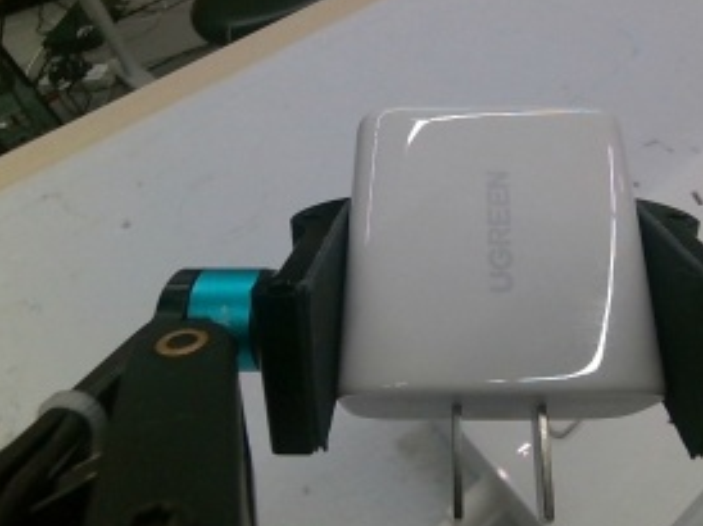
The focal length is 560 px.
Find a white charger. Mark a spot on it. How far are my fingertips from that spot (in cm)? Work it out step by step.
Where the fingertips would meet: pixel (490, 266), depth ≈ 11.2 cm
White charger: pixel (501, 316), depth ≈ 9.1 cm
Forward = object depth - fingertip depth = 9.1 - 11.2 = -2.1 cm
Right of the fingertips ≈ 0.0 cm
Down from the fingertips ≈ 0.7 cm
Straight-line distance = sqrt(forward^2 + right^2 + down^2) = sqrt((-2.1)^2 + 0.0^2 + 0.7^2) = 2.2 cm
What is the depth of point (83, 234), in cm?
30.1
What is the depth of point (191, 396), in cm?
6.0
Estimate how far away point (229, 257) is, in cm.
27.7
